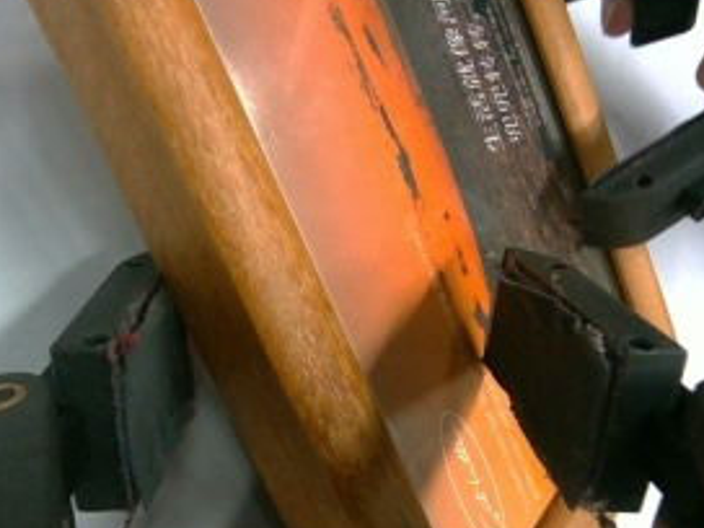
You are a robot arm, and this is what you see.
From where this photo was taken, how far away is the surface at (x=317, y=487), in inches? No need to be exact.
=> 3 in
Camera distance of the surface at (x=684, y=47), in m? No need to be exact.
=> 0.33 m
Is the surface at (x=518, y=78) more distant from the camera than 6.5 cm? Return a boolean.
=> true
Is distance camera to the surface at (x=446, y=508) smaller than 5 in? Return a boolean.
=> true
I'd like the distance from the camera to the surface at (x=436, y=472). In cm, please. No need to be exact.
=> 9 cm
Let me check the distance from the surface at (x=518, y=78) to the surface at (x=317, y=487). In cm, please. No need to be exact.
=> 11 cm
